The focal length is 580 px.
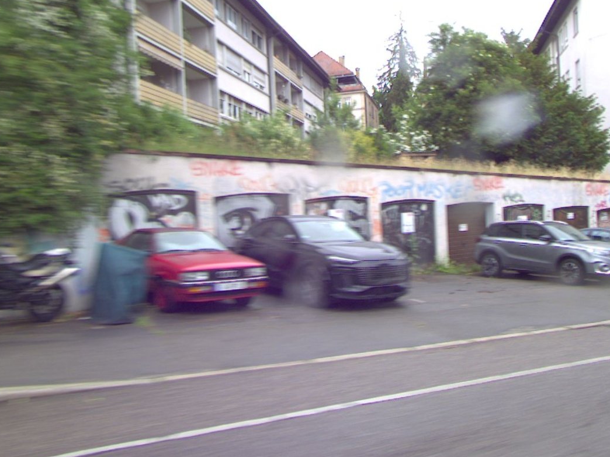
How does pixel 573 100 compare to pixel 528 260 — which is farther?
pixel 573 100

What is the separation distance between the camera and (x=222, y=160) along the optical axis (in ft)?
46.1

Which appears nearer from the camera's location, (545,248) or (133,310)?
(133,310)

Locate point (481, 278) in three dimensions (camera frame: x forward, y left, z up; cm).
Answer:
(1474, -449, -121)

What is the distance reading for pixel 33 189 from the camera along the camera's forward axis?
8678 mm

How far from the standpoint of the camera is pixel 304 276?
10618mm

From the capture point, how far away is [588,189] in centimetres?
2173

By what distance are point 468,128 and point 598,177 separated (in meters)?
5.49

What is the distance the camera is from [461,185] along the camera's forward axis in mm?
18340

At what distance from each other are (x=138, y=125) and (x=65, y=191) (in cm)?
746

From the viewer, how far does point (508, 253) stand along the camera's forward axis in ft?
53.0

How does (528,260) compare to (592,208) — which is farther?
(592,208)

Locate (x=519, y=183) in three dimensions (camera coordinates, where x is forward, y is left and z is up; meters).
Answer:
(19.69, -7.27, 1.48)

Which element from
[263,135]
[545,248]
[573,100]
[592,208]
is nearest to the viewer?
[545,248]

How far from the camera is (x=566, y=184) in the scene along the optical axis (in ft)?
69.1

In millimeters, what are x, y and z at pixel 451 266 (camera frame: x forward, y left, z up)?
(17983, -4551, -1122)

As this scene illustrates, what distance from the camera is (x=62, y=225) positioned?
9096 millimetres

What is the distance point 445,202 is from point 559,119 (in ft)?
37.9

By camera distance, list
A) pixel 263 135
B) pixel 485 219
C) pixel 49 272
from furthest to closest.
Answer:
pixel 263 135, pixel 485 219, pixel 49 272

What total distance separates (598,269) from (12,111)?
13275mm

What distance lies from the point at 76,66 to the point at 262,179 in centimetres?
594

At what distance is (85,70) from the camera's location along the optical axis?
362 inches

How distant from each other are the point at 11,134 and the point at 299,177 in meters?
7.89
